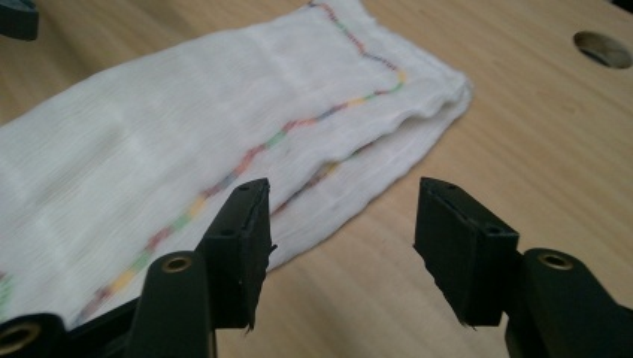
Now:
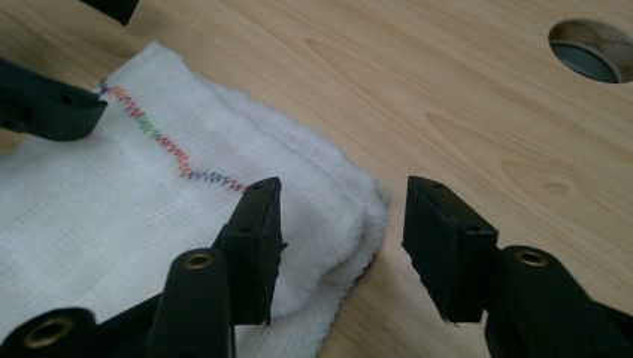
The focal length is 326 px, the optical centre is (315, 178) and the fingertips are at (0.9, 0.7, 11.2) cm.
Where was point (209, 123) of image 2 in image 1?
[371, 34]
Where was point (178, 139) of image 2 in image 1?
[357, 36]
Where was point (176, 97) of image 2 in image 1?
[354, 17]
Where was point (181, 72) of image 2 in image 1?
[357, 4]
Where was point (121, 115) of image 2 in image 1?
[325, 17]
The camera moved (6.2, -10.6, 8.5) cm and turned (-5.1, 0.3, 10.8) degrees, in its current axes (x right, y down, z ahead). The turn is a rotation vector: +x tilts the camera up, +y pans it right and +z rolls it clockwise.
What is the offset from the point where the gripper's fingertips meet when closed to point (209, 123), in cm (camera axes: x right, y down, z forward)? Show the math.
In image 1: (371, 34)
Lens distortion: small
Corrected for the turn = (371, 34) rotated by (5.1, -0.3, -10.8) degrees = (340, -10)
Shift in y = -10 - 123 = -133 px
Pixels from centre = -10 - 178 = -188 px
Depth = (focal length · move down - pixels from centre · move ahead) / shift = (326 · (-10.6) - (-188) · 8.5) / (-133) = (-3455.6 - (-1598)) / (-133) = -1857.6 / (-133) = 14.0 cm
Right of the camera = (x - centre x) · depth / focal length = (209 - 315) · 14.0 / 326 = -4.6 cm
Down from the camera = (y - centre y) · depth / focal length = (123 - 178) · 14.0 / 326 = -2.4 cm
From the fingertips = (right, down, depth) - fingertips = (-4.6, -2.4, 14.0) - (0.9, 0.7, 11.2) = (-5.5, -3.1, 2.8) cm
Between the fingers? no
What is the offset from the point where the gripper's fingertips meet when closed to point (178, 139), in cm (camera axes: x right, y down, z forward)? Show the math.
In image 1: (357, 36)
Lens distortion: small
Corrected for the turn = (357, 36) rotated by (5.1, -0.3, -10.8) degrees = (326, -5)
Shift in x = 326 - 178 = 148 px
Pixels from centre = 326 - 315 = 11 px
Depth = (focal length · move right - pixels from centre · move ahead) / shift = (326 · 6.2 - 11 · 8.5) / 148 = (2021.2 - 93.5) / 148 = 1927.7 / 148 = 13.0 cm
Right of the camera = (x - centre x) · depth / focal length = (178 - 315) · 13.0 / 326 = -5.5 cm
Down from the camera = (y - centre y) · depth / focal length = (139 - 178) · 13.0 / 326 = -1.6 cm
From the fingertips = (right, down, depth) - fingertips = (-5.5, -1.6, 13.0) - (0.9, 0.7, 11.2) = (-6.4, -2.3, 1.8) cm
Between the fingers? no
